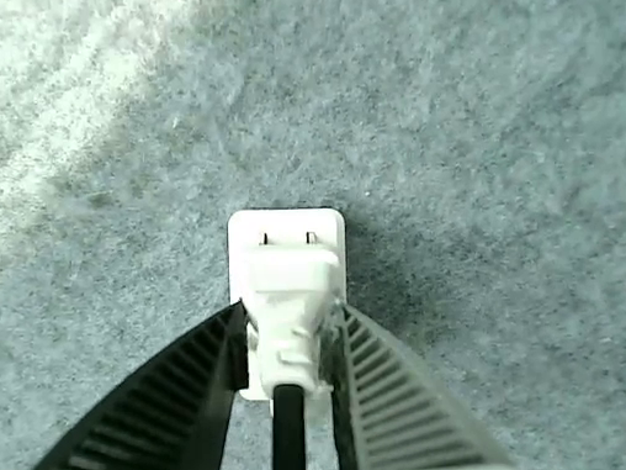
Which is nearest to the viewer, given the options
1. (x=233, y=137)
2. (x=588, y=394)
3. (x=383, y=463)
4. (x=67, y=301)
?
(x=383, y=463)

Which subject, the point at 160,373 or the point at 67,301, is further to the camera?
the point at 67,301

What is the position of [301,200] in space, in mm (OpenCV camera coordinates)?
(-2, -7, 116)

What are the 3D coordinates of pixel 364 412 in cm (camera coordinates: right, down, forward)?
(0.9, 3.0, 9.5)

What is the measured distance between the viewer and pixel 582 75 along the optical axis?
101 millimetres

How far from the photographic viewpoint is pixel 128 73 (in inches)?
3.84

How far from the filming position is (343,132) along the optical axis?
0.348ft

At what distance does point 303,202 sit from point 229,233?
19mm

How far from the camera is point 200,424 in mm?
94

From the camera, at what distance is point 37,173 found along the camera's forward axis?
110 mm

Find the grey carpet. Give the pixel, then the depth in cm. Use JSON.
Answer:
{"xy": [534, 131], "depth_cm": 10.7}

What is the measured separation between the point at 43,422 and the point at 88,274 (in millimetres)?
67

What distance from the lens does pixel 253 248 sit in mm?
121

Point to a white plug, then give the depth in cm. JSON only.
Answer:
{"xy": [286, 297], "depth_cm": 12.4}

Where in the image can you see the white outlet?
(286,226)

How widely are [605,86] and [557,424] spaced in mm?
110

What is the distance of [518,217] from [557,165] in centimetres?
1.4

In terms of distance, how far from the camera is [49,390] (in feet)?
0.507

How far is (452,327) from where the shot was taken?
0.142 meters

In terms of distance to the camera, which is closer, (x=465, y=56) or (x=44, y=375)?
(x=465, y=56)
